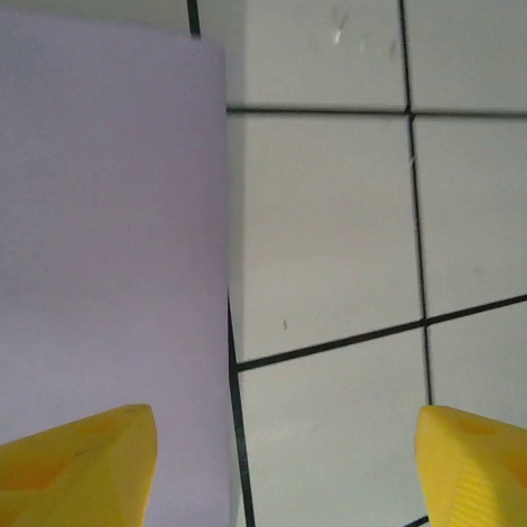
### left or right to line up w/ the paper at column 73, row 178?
Left.

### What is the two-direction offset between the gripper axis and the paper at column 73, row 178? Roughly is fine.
It's 0.07 m to the left and 0.03 m up in the gripper's frame.

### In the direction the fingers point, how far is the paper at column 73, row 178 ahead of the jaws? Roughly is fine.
Around 0.08 m to go.

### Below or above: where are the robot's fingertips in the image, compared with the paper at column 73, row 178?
In the image, the robot's fingertips are below the paper at column 73, row 178.

